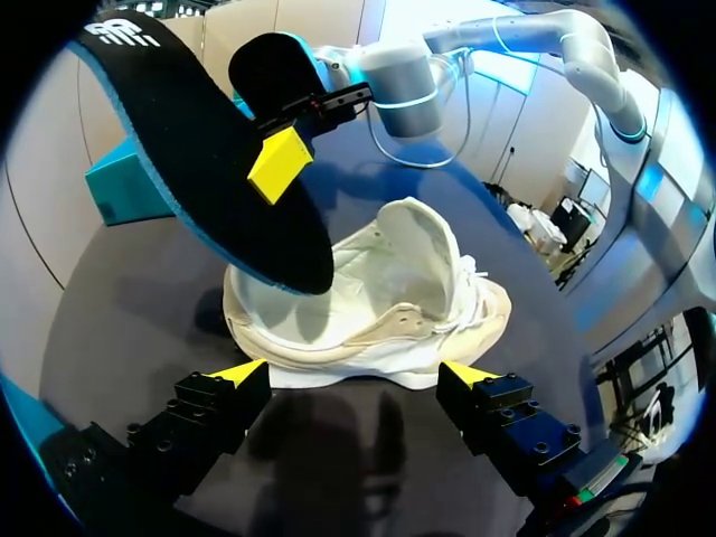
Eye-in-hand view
**The point at (318, 460) or the point at (523, 191): which one is farther away from the camera?
A) the point at (523, 191) B) the point at (318, 460)**
A

**Camera distance of the point at (392, 352)?
A) 157 mm B) 99 mm C) 63 mm**
A

**Of the point at (516, 214) and the point at (463, 192), which one is farther from the camera?
A) the point at (516, 214) B) the point at (463, 192)**
A

**Give the depth of the point at (297, 337) relative to the camera.
A) 324 mm B) 156 mm**
B

**Check whether the distance from the camera to the point at (395, 464) is below 240 mm.
A) No B) Yes**
B

